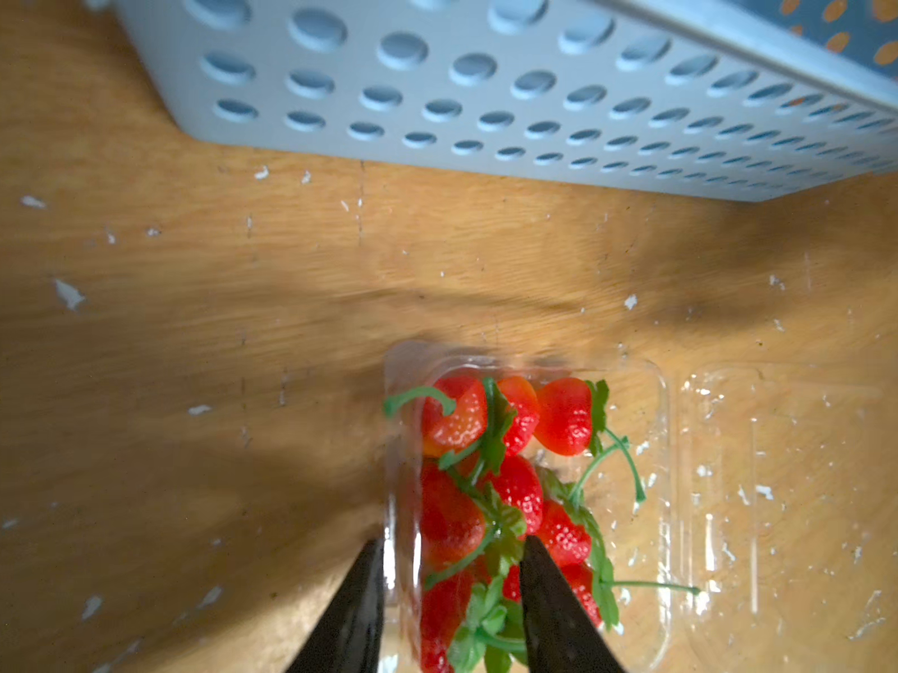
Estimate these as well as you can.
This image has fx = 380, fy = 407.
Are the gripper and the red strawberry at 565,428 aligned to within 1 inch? no
